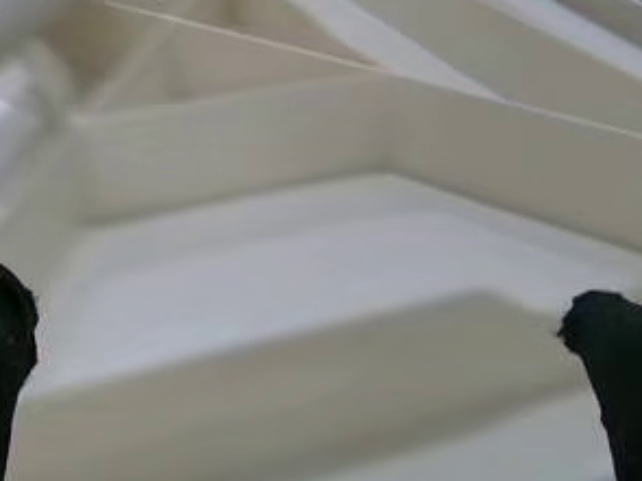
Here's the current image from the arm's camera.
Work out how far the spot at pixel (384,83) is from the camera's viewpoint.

Its depth is about 264 mm.

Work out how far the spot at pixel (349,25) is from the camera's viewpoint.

Its depth is about 360 mm.

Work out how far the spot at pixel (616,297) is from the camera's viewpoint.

Its depth is about 102 mm.

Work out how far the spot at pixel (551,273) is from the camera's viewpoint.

Its depth is about 224 mm.

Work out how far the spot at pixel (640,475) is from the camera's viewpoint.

Its depth is about 92 mm.

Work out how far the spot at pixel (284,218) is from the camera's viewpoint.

Its depth is about 257 mm.

